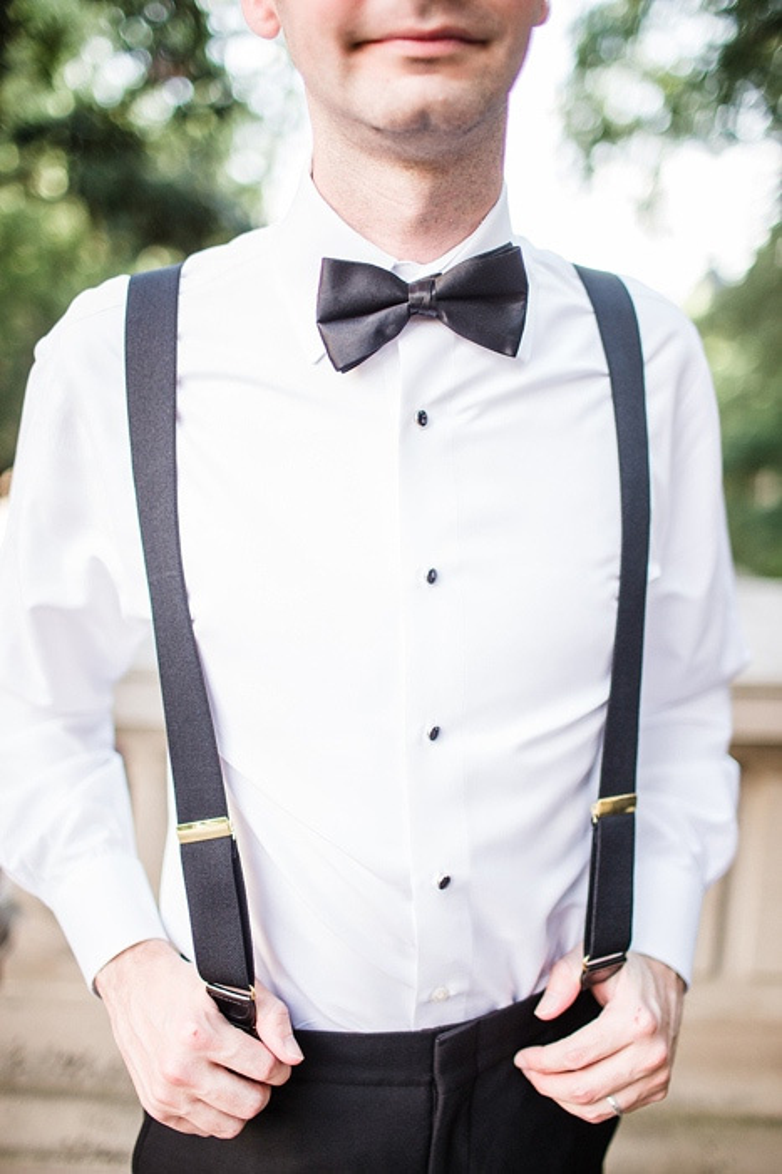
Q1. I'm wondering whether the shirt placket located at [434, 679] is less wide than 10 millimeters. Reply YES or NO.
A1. NO

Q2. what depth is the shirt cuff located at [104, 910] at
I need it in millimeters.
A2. 906 millimeters

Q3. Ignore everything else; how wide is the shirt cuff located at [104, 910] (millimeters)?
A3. 71 millimeters

